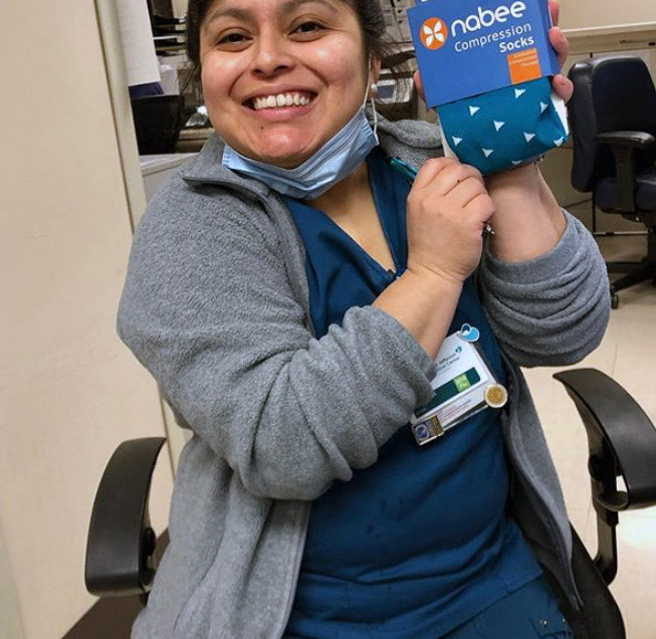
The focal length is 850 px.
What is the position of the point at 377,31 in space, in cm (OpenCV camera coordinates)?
(6, -37, 109)

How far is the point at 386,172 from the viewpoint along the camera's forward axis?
113 cm

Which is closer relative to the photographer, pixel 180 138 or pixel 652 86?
pixel 180 138

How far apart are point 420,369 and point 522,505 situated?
0.37 metres

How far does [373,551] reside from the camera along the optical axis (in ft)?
3.23

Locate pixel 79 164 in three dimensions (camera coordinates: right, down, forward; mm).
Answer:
(-494, -309, 1714)

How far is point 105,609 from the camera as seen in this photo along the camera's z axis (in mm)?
1836

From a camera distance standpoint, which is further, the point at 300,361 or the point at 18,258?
the point at 18,258

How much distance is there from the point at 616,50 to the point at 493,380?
403 cm

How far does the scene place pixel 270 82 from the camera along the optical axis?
3.25 feet

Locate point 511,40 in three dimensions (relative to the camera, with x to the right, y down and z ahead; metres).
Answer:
(0.19, -0.29, 0.88)

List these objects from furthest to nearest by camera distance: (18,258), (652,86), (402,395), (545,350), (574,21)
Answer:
1. (574,21)
2. (652,86)
3. (18,258)
4. (545,350)
5. (402,395)

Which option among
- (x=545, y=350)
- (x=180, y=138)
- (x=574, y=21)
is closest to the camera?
(x=545, y=350)

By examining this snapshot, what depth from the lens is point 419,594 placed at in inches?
39.4

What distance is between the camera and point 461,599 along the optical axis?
1028 mm

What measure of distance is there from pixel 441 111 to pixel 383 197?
0.62 ft

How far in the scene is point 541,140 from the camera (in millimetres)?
923

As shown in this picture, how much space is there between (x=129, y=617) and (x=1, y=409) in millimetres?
643

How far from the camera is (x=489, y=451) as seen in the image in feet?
3.48

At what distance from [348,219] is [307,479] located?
0.36 meters

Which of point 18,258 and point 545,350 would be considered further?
point 18,258

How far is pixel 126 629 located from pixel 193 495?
1.05 meters

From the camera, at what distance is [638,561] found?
6.76ft
